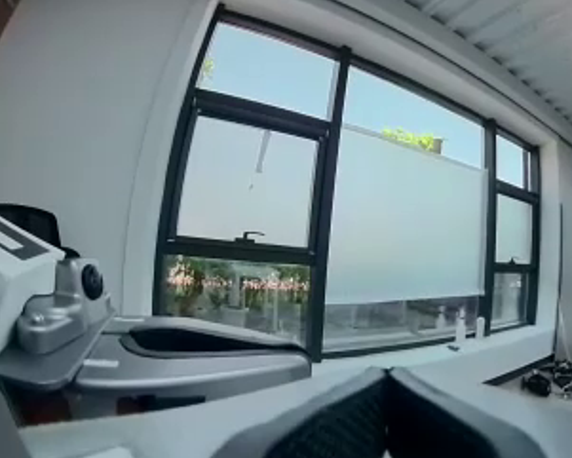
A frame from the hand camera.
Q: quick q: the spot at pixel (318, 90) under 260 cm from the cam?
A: Yep.
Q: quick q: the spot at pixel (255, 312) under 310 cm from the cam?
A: Yep.
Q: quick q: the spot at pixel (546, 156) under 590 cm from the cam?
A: Yep.
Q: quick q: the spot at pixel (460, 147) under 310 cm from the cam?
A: Yep.
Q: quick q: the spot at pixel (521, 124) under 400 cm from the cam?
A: Yep.
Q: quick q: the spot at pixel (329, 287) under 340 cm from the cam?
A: Yep.
